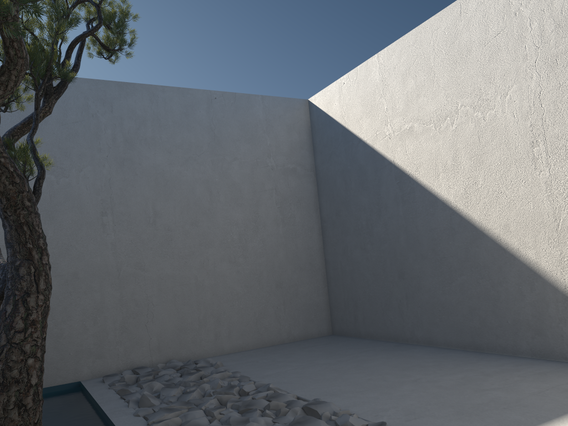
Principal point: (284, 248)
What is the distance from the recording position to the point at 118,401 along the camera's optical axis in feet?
11.2

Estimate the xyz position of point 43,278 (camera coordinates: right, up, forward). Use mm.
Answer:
(-795, -100, 1623)

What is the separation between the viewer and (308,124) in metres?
5.73

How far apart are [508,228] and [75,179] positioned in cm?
366

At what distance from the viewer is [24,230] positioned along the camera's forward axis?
164 centimetres

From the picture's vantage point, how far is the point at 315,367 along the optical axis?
154 inches

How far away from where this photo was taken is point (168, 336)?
4732 millimetres

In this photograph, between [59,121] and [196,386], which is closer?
[196,386]

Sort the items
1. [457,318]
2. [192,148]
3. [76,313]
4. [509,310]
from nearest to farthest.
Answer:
[509,310] < [457,318] < [76,313] < [192,148]

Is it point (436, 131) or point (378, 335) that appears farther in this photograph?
point (378, 335)

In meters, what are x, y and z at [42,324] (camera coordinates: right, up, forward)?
(-0.77, -0.24, 1.57)

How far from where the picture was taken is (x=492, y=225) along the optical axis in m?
3.68

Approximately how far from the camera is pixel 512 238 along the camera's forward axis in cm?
355

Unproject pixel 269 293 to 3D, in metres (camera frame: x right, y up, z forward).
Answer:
(-0.16, -0.49, 5.29)

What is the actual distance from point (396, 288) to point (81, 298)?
2.89 meters

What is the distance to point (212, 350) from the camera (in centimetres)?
493

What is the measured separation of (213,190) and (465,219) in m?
2.50

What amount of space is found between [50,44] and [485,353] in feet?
11.5

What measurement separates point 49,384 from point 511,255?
3881 mm

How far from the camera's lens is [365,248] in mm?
5009

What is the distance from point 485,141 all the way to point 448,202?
1.88 feet

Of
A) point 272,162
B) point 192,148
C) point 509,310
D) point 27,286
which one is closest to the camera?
point 27,286
